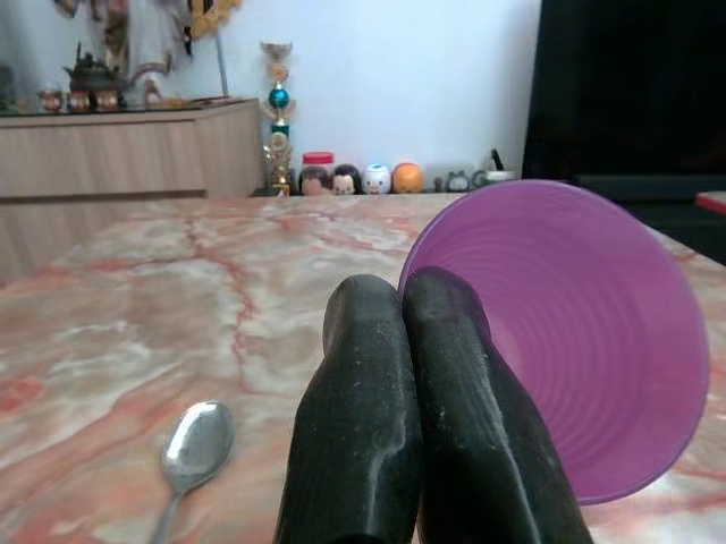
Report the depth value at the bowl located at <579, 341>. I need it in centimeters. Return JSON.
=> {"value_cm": 13.8}
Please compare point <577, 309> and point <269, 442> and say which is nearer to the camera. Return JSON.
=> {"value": "point <577, 309>"}
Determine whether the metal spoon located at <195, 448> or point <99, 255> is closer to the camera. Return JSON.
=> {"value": "metal spoon located at <195, 448>"}
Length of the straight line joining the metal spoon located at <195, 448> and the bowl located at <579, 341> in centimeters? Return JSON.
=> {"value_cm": 23.5}
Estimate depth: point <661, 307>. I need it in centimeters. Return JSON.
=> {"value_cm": 11.4}
